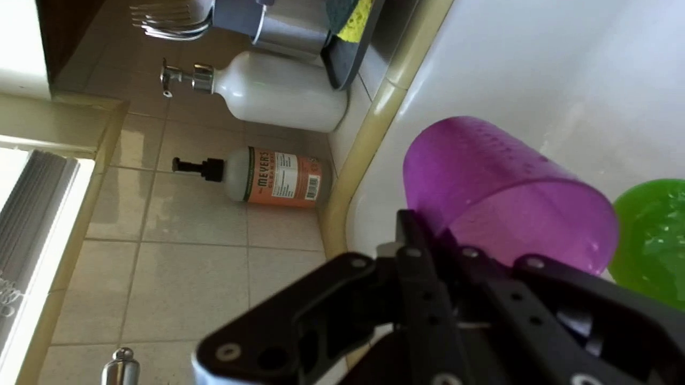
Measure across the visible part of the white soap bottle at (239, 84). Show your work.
Real span ≈ 20.3 cm
Edge pixels: (161, 71), (347, 102)
Span in pixels = sqrt((347 - 161)^2 + (102 - 71)^2) = 189 px
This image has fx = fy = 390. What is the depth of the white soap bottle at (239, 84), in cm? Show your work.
Depth = focal length * real span / span in pixels = 390 * 20.3 / 189 = 41.9 cm
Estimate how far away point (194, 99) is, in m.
0.60
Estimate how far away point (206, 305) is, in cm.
40.0
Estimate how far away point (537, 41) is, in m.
0.35
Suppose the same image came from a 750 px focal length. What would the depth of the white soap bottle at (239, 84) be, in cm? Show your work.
Depth = focal length * real span / span in pixels = 750 * 20.3 / 189 = 80.6 cm
